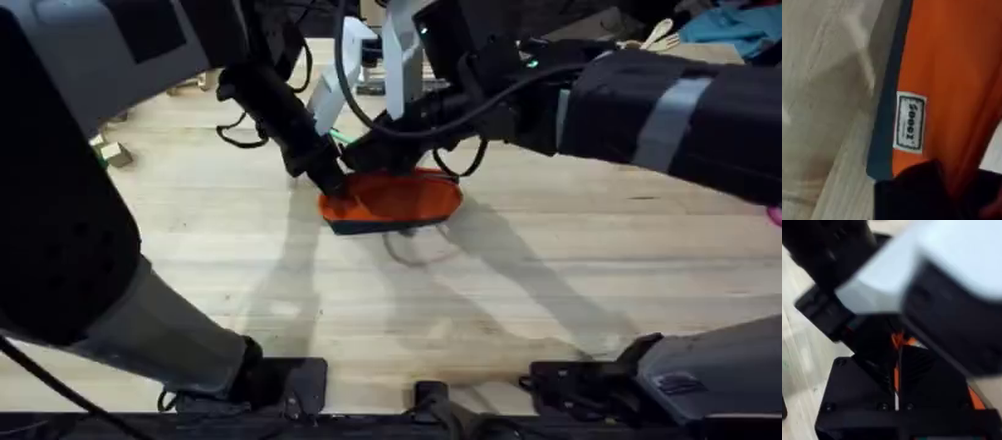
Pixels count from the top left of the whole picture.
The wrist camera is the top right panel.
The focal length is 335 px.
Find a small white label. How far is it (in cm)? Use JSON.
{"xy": [911, 120], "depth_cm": 19.5}
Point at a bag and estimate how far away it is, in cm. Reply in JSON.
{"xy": [971, 65], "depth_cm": 16.7}
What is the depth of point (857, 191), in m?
0.261
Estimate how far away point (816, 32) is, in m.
0.218
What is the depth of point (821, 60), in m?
0.224
